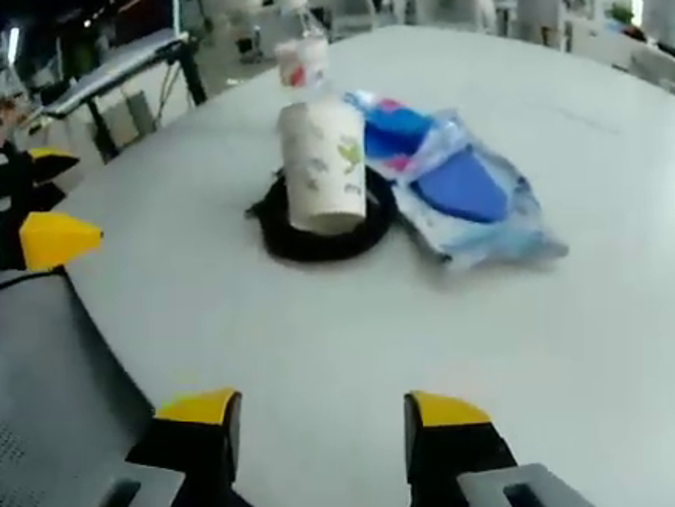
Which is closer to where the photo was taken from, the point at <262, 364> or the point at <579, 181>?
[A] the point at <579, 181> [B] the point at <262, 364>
[B] the point at <262, 364>
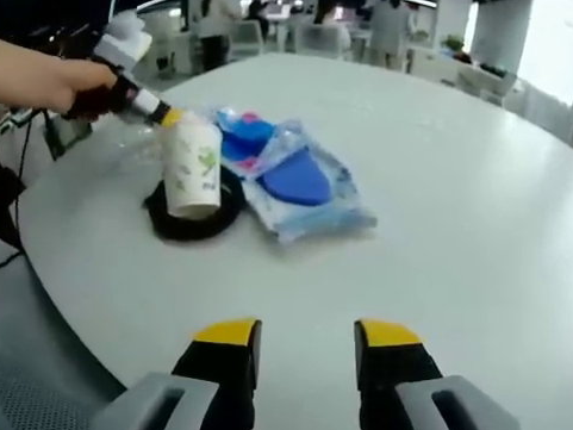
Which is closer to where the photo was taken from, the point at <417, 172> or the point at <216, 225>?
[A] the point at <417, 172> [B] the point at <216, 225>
[B] the point at <216, 225>
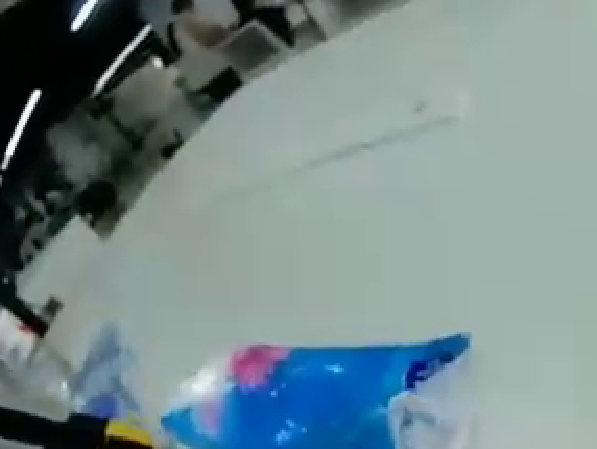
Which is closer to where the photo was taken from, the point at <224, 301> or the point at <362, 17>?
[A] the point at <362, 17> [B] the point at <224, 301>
[B] the point at <224, 301>
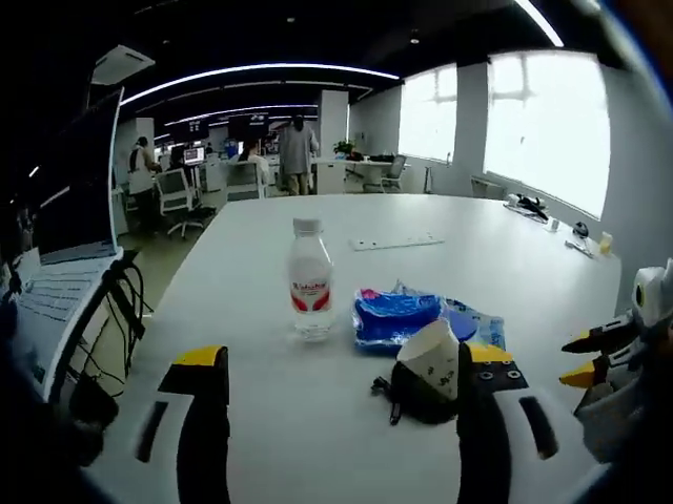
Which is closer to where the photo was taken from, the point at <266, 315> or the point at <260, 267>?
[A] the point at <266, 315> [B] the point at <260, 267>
[A] the point at <266, 315>
